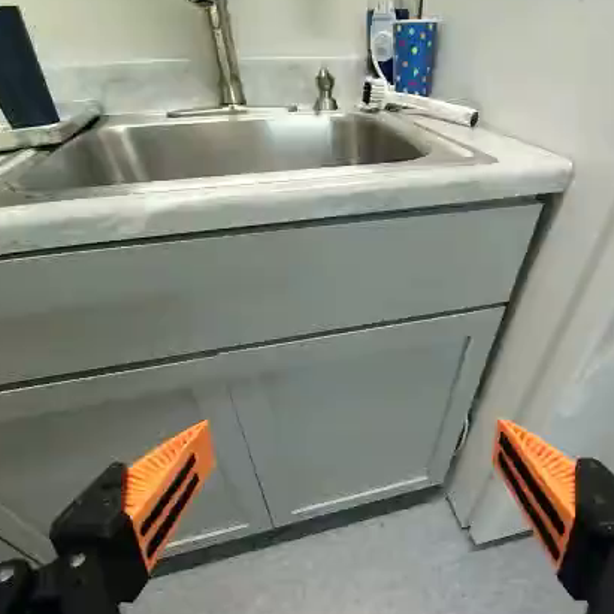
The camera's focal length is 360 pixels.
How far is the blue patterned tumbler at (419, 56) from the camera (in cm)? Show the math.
Physical size ≈ 6.7 cm
Edge pixels: (395, 55), (434, 57)
Apparent size = √((434 − 395)² + (57 − 55)²) = 39 px
Depth = focal length × physical size / apparent size = 360 × 6.7 / 39 = 61.8 cm
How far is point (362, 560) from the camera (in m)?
0.690
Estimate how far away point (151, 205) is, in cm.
31.9
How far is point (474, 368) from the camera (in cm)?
53.5
